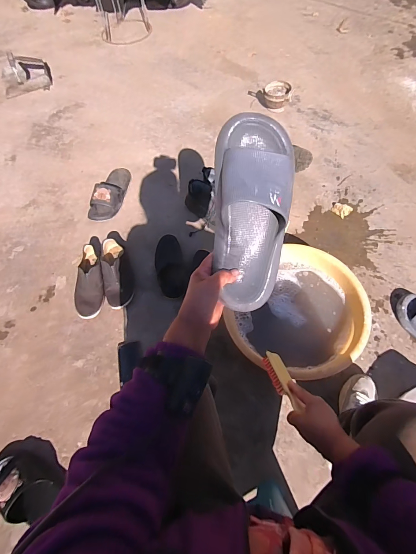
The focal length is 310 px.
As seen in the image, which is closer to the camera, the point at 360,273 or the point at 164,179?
the point at 360,273

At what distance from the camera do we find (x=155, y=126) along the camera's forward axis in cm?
157.3

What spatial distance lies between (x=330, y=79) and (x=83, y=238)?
5.298 ft

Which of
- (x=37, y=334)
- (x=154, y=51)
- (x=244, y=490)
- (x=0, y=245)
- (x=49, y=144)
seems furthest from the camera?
(x=154, y=51)

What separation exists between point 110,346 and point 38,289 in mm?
380

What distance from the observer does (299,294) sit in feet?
3.217

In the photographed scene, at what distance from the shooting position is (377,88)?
1610mm

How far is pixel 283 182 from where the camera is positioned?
41.5 cm

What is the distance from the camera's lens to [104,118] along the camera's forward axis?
1.653 metres

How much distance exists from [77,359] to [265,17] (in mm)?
2526

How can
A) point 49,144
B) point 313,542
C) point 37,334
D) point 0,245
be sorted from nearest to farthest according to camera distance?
point 313,542
point 37,334
point 0,245
point 49,144

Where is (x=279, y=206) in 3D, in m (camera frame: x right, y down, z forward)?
(0.094, -0.094, 0.401)

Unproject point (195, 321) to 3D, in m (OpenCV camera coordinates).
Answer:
(-0.018, 0.062, 0.444)

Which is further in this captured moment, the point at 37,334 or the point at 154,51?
the point at 154,51

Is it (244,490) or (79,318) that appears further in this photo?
(79,318)

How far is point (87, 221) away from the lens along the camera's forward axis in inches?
52.26

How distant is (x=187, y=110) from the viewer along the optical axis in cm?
163.1

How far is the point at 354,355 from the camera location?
2.702 ft

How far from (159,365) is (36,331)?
2.855 ft

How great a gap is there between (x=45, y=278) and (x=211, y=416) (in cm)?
94.0

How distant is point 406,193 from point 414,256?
30.7 centimetres

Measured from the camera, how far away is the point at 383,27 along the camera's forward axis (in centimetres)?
195.2

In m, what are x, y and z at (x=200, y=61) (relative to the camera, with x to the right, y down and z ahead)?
(-0.045, -1.336, 1.819)
